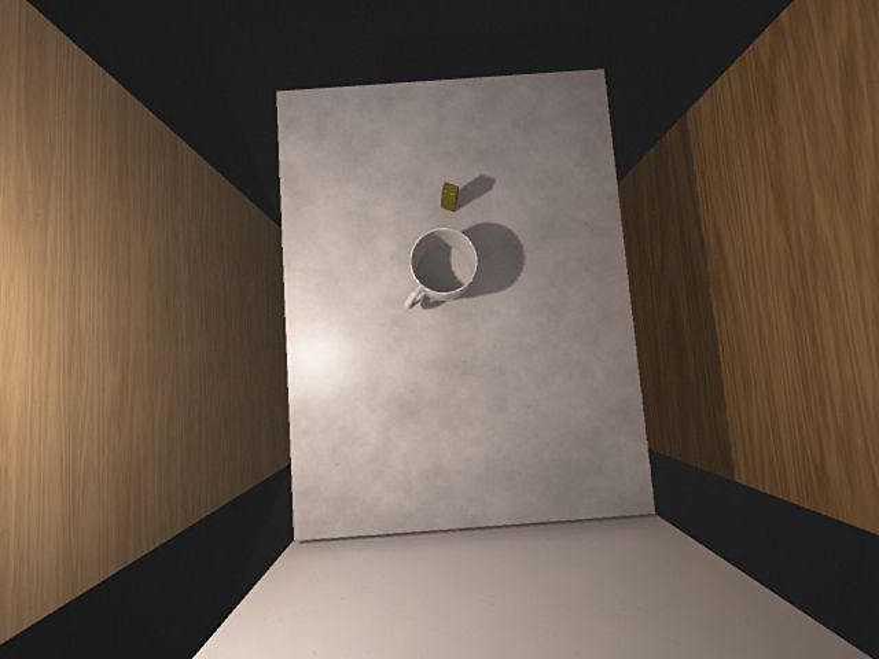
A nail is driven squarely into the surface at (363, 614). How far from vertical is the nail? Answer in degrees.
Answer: ~90 degrees
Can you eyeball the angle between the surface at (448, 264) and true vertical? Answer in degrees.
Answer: ~90 degrees
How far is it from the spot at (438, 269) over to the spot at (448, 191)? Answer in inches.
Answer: ~4.7in
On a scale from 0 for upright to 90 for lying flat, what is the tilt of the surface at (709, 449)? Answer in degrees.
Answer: ~0 degrees
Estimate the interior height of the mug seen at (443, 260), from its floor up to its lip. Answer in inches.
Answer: ~2.9in
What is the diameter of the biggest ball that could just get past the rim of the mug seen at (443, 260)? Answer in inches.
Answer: ~3.6in
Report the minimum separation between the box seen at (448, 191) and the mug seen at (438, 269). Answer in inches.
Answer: ~2.1in
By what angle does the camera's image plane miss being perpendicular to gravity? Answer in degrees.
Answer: ~5 degrees
